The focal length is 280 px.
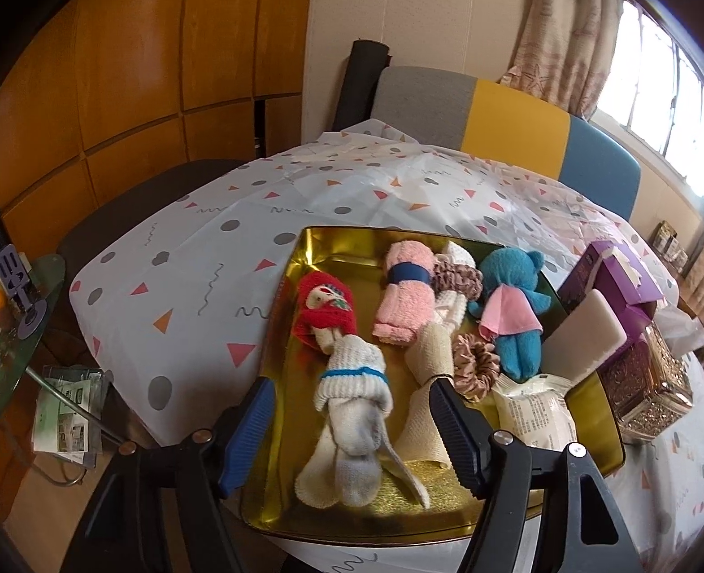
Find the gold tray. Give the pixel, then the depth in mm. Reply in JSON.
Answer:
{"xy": [335, 249], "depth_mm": 312}

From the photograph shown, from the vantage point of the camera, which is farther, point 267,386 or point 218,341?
point 218,341

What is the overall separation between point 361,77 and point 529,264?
3.656 ft

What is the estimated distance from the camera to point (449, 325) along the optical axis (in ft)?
0.786

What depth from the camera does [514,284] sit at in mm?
253

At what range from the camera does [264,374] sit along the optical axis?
0.159 metres

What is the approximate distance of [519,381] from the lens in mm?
197

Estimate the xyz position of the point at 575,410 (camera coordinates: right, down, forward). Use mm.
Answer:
(216, 113, 179)

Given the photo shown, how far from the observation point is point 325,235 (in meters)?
0.297

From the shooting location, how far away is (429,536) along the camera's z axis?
117 millimetres

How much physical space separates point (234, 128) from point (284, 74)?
1.374 feet

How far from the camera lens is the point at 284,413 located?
7.26 inches

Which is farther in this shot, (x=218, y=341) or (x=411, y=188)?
(x=411, y=188)

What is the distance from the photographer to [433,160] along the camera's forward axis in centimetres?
58.0

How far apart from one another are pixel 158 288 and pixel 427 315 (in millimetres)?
303

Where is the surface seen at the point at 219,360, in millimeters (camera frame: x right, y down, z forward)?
(-115, 63, 213)

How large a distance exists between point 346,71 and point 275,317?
1253 mm

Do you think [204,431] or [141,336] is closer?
[204,431]
